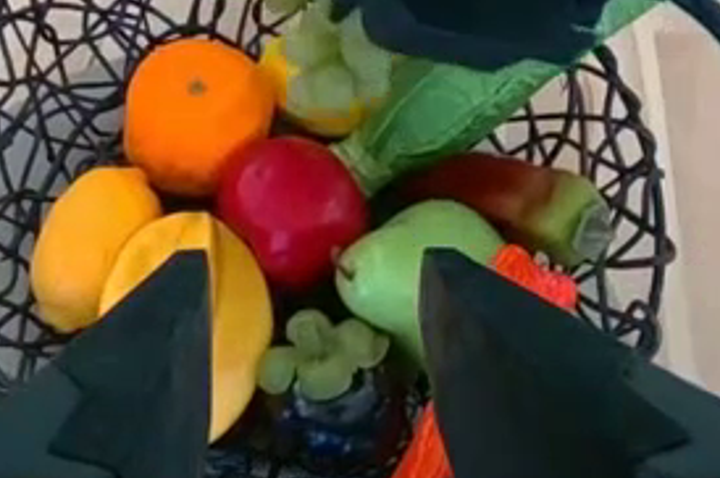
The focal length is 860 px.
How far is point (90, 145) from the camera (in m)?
0.444
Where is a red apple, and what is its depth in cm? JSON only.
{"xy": [292, 203], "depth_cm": 37.2}
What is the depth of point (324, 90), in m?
0.354
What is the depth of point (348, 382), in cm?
32.9
